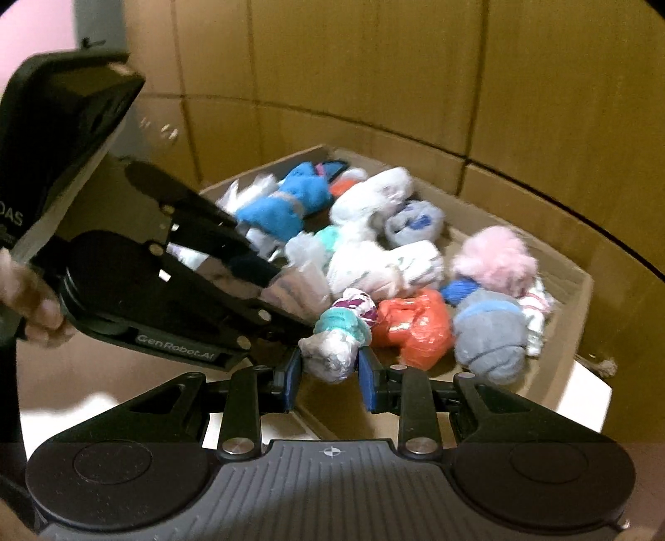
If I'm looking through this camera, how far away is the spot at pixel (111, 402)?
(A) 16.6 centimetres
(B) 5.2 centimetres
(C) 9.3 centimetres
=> A
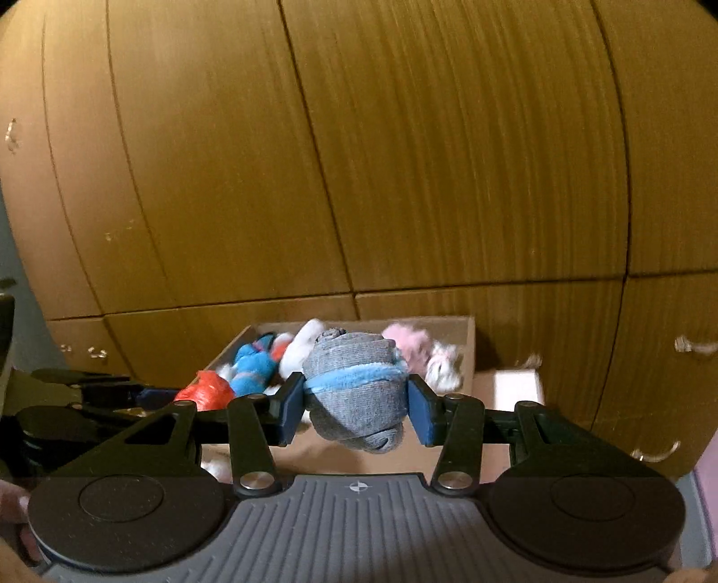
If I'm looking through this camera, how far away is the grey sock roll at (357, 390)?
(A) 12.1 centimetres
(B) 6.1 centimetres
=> A
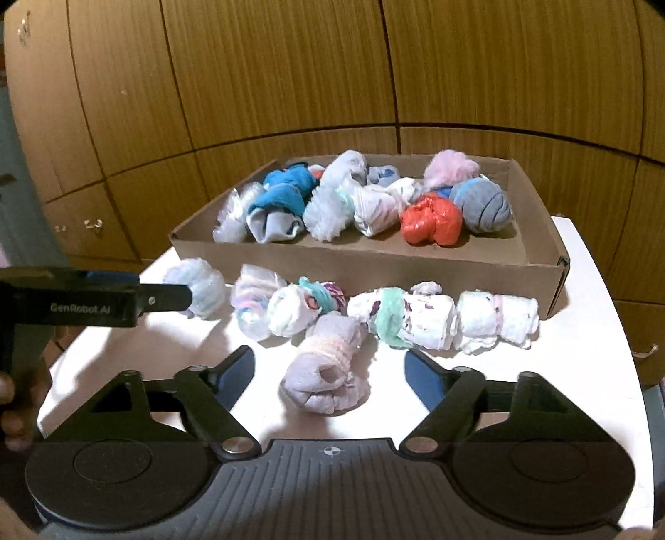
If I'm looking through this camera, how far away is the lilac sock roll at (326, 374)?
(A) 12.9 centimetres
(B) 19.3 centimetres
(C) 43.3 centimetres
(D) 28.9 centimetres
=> A
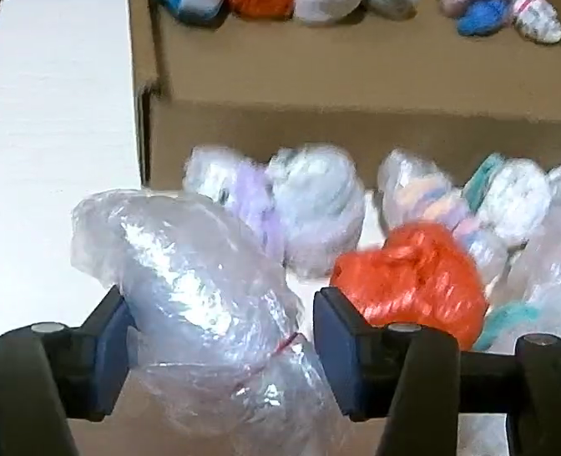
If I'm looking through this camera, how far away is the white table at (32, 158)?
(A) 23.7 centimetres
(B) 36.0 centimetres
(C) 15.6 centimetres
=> A
